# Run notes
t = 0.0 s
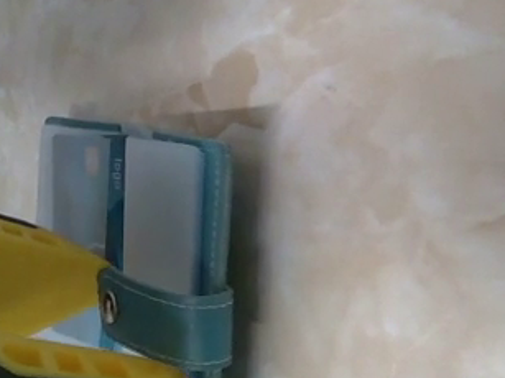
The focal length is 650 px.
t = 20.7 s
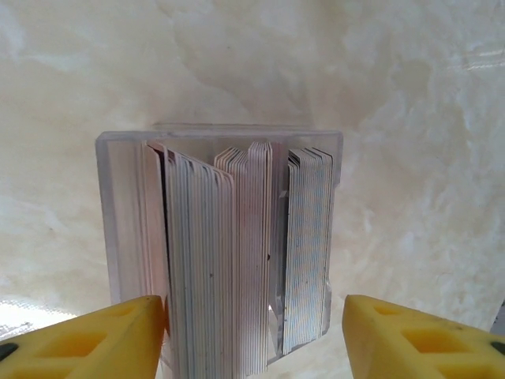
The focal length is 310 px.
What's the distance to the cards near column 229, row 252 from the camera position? ~96 mm
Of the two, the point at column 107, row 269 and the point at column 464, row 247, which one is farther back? the point at column 464, row 247
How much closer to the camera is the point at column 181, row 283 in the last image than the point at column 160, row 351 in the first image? 109 mm
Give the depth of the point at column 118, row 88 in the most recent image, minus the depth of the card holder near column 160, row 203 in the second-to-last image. -79 mm
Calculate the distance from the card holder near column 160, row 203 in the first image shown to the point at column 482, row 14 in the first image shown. ~122 mm
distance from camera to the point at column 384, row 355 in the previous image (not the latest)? ~163 mm
